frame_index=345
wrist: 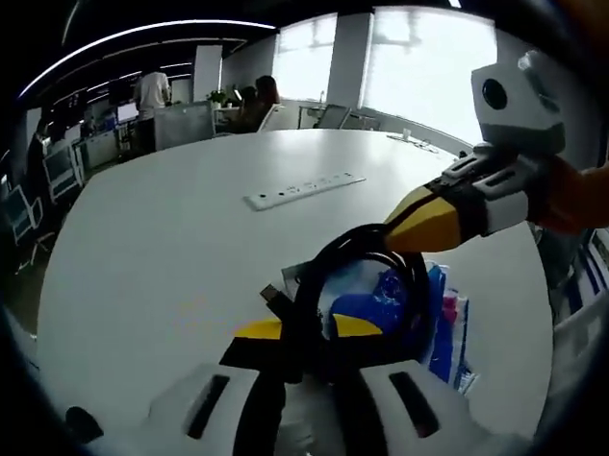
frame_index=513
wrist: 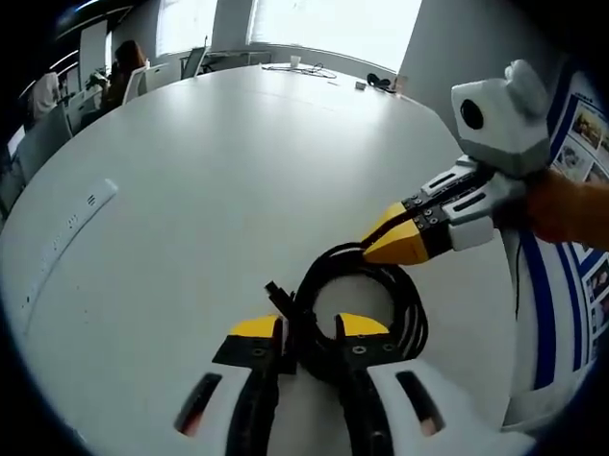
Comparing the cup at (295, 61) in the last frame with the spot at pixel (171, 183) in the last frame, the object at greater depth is the cup at (295, 61) in the last frame.
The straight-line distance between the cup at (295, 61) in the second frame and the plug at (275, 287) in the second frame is 142.5 cm.
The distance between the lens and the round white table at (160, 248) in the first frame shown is 21.8 cm.
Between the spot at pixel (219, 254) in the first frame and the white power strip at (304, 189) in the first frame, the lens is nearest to the spot at pixel (219, 254) in the first frame.
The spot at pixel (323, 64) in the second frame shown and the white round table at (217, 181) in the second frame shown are 207.9 cm apart.
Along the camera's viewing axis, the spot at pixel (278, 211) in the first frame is 31.4 cm out.
